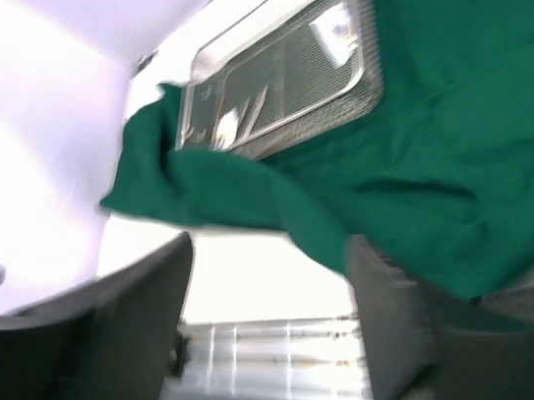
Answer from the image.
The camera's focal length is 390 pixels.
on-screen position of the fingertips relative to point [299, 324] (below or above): above
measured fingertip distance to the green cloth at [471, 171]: 29.6 centimetres
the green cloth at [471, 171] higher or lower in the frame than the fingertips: higher
